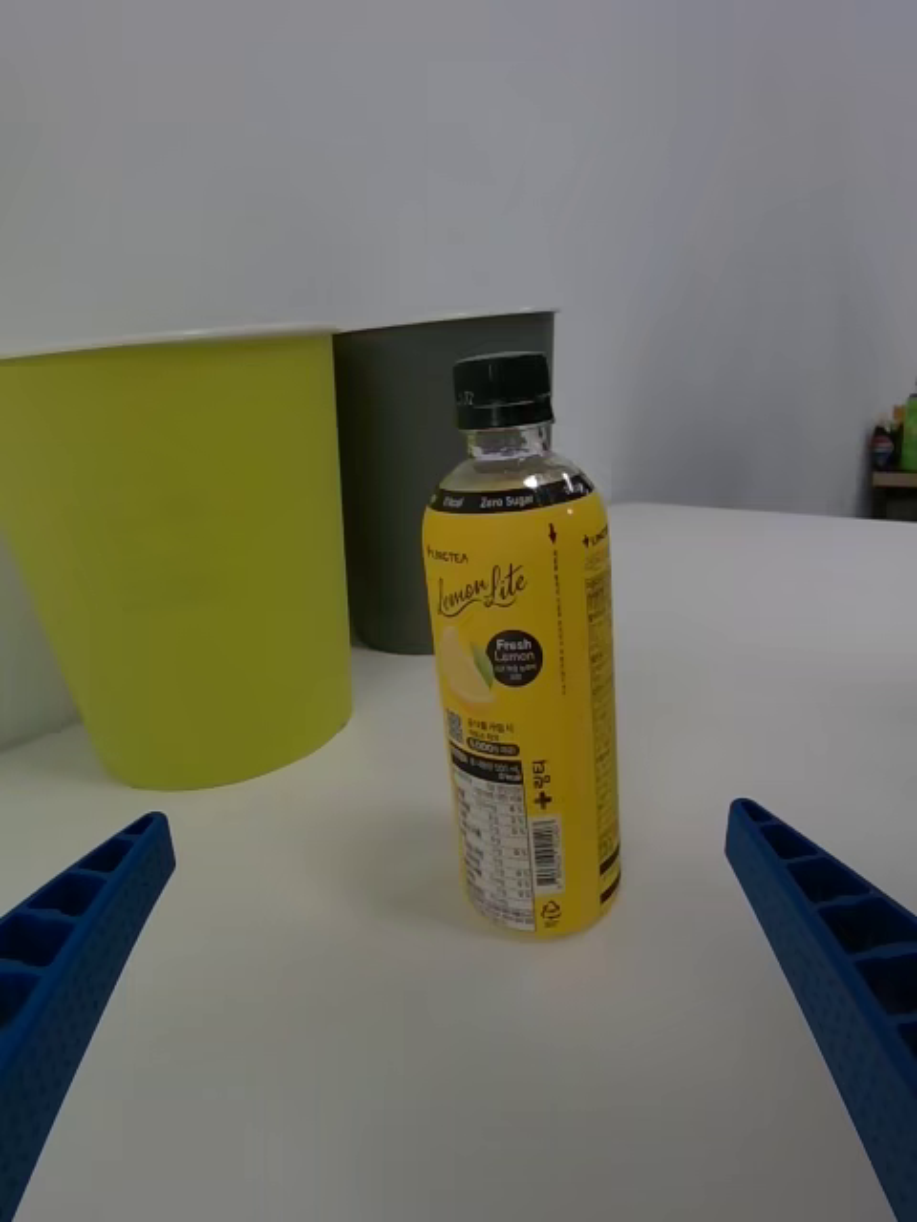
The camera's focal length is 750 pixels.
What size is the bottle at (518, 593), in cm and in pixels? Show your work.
Physical span: about 20.4 cm
Edges: (504, 353), (540, 936)
Span in pixels = sqrt((540 - 504)^2 + (936 - 353)^2) = 584 px
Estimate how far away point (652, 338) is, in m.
0.946
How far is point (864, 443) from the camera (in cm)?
159.6
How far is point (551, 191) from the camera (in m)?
0.770
